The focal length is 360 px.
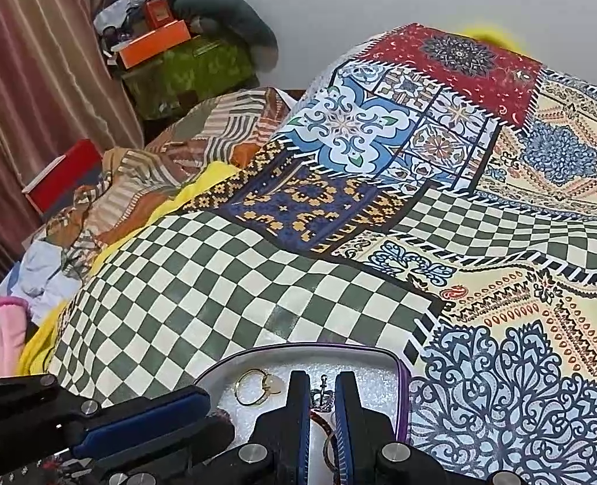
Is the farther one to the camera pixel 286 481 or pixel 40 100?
pixel 40 100

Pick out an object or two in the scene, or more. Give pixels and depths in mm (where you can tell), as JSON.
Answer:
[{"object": "gold ring", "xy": [253, 385]}, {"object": "small silver pendant", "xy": [324, 399], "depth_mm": 141}, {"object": "purple heart-shaped tin", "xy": [400, 370], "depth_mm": 127}]

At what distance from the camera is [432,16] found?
99.3 centimetres

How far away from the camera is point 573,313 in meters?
0.155

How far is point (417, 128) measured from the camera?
36.9 centimetres

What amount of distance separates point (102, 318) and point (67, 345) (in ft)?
0.190

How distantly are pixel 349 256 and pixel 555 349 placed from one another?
5.20 inches

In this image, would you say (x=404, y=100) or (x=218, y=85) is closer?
(x=404, y=100)

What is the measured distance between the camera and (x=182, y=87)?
51.08 inches

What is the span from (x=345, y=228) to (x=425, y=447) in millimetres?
164

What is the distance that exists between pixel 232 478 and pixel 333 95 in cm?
39.4

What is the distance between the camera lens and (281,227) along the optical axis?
25.1 centimetres

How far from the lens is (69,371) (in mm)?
211

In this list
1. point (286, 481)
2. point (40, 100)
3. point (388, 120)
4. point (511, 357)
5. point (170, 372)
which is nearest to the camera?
point (286, 481)

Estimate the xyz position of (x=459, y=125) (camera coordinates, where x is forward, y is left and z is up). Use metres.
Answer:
(0.369, -0.182, 0.140)

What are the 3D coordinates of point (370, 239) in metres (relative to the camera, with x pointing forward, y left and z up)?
(0.239, -0.048, 0.002)

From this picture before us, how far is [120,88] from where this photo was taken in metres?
1.450

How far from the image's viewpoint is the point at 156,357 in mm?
194
